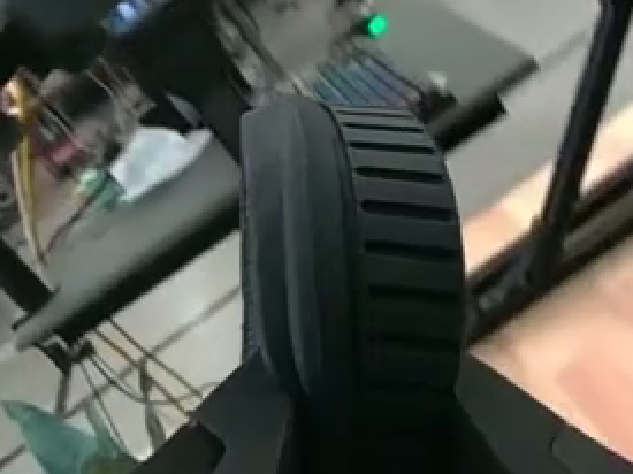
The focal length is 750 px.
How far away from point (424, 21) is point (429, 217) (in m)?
1.18

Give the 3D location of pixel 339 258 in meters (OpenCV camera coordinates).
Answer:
(0.003, 0.003, 0.088)

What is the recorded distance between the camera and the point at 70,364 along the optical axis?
3.519ft

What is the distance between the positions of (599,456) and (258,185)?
5.2cm

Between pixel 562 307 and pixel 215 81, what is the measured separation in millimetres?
364

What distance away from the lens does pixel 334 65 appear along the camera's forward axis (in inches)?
48.22

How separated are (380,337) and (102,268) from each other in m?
0.97

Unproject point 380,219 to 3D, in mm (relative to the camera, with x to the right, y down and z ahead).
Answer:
(8, -2, 91)

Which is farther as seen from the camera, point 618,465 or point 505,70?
point 505,70

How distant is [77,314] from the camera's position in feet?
3.22

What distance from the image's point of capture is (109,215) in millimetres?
1155

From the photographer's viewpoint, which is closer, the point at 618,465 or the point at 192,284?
the point at 618,465

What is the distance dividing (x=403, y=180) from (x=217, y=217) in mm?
859

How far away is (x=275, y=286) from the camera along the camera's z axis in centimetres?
9.0

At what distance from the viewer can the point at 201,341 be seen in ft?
9.38

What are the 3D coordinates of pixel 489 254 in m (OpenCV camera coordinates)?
(0.173, 0.017, 0.761)

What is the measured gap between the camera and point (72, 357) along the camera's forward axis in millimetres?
1064

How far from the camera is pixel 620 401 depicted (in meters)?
0.56

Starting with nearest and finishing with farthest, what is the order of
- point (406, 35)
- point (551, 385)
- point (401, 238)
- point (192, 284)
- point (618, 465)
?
point (618, 465) → point (401, 238) → point (551, 385) → point (406, 35) → point (192, 284)

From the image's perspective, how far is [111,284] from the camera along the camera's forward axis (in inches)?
38.16

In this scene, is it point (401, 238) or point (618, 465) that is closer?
point (618, 465)

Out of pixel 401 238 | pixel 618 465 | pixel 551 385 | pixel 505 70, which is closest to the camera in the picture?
pixel 618 465
